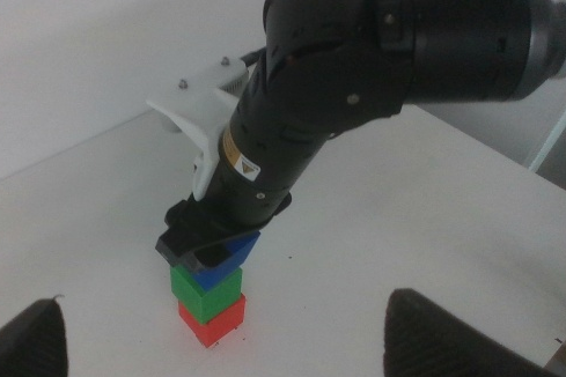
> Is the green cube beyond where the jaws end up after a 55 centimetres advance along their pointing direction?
No
